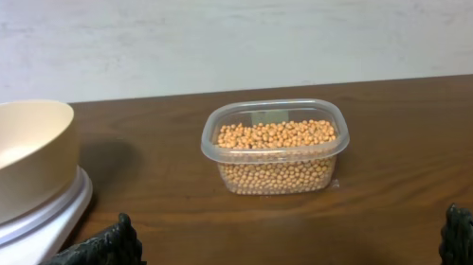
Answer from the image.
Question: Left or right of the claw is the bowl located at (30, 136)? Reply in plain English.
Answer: Going by the photo, left.

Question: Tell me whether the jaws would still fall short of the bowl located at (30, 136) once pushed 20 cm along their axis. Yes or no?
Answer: yes

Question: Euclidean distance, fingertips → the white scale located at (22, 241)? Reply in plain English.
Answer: The gap is 31.2 cm.

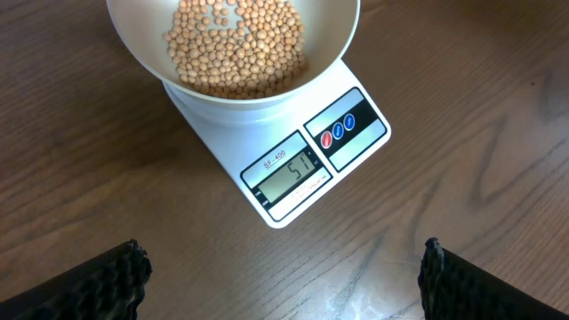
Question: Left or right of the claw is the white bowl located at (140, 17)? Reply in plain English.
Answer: Going by the photo, left.

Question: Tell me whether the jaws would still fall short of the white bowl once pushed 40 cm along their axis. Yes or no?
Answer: no

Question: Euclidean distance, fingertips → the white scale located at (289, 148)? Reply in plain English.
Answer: The gap is 17.2 cm.

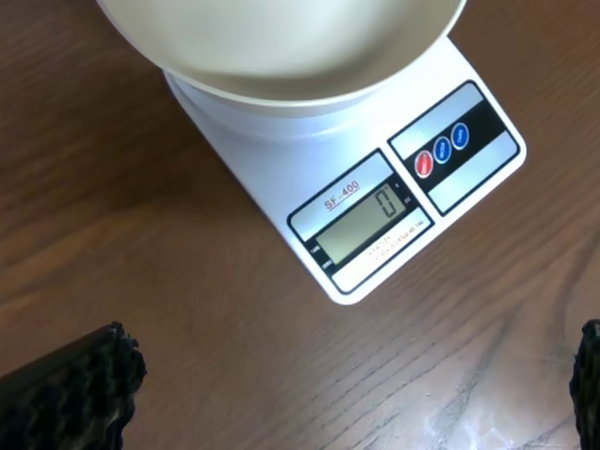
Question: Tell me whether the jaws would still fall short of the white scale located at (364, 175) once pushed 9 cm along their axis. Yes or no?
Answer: yes

